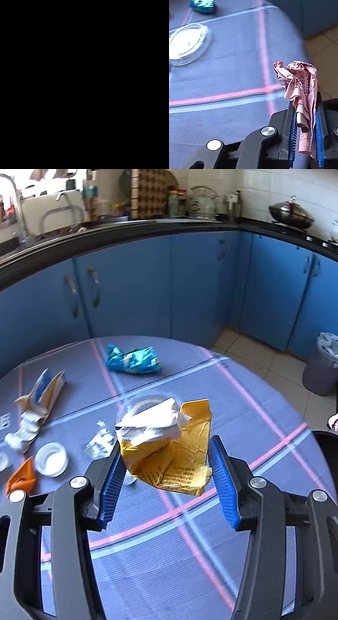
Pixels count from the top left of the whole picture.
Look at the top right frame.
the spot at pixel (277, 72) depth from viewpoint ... 12 centimetres
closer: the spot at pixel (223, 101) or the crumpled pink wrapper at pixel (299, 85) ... The crumpled pink wrapper at pixel (299, 85)
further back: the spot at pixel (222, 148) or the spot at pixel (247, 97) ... The spot at pixel (247, 97)
